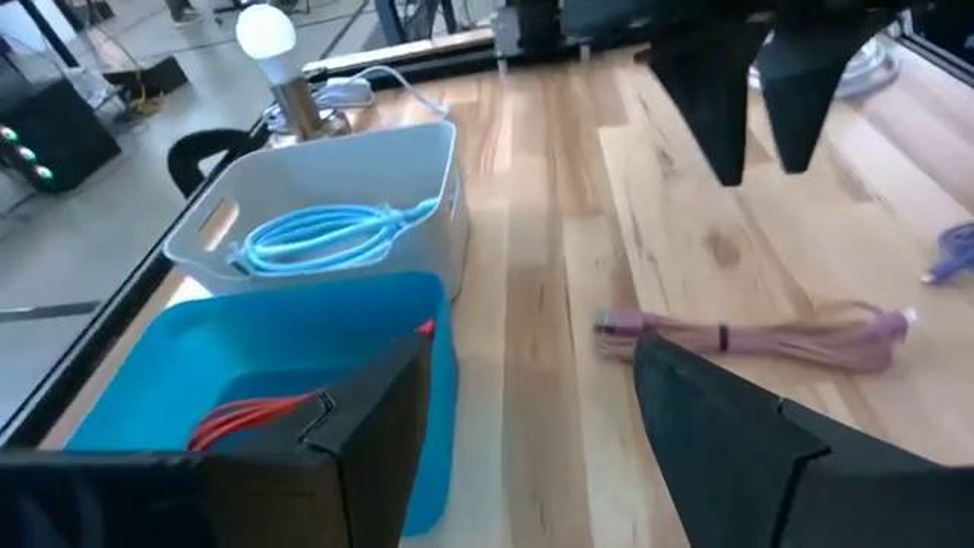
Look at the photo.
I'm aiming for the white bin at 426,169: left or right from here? left
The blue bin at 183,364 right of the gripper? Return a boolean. false
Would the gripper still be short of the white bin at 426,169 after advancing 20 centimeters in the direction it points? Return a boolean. true
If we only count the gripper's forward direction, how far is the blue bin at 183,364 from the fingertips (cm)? 18.1 centimeters
